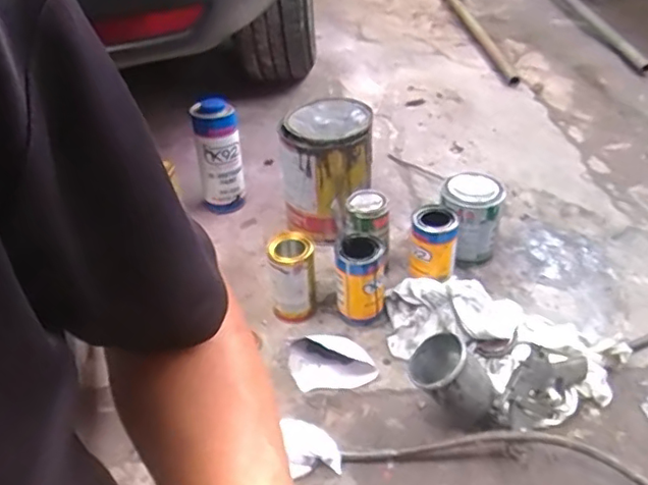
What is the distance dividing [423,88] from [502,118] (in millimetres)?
238

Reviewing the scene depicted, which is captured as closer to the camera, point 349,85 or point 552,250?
point 552,250

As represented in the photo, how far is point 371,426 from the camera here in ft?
2.678

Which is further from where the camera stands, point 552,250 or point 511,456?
point 552,250

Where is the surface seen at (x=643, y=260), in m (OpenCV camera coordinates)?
(0.543, 0.030, 1.034)

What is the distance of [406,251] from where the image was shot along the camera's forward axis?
109.4cm

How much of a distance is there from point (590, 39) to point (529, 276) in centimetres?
114.7

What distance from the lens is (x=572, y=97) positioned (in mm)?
1546

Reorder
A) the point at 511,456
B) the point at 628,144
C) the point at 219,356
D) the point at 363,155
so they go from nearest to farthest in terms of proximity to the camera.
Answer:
the point at 219,356 < the point at 511,456 < the point at 363,155 < the point at 628,144

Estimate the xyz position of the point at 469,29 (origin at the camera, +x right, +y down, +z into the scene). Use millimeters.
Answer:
(452, -665, 1896)

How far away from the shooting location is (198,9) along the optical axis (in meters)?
0.935

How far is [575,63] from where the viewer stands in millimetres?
1716

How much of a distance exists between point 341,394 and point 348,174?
374 millimetres

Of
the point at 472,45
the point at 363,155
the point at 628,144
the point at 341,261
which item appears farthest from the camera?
the point at 472,45

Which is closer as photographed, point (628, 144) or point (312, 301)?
point (312, 301)

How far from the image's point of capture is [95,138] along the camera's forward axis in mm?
223

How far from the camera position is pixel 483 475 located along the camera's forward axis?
2.486 ft

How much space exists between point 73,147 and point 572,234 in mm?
1028

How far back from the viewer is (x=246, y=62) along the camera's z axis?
4.948ft

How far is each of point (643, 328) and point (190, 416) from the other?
81.9cm

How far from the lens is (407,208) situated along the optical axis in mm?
1173

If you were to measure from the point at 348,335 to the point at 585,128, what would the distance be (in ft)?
2.878

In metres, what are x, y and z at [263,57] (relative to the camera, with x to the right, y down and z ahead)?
(-0.146, -0.444, 1.461)
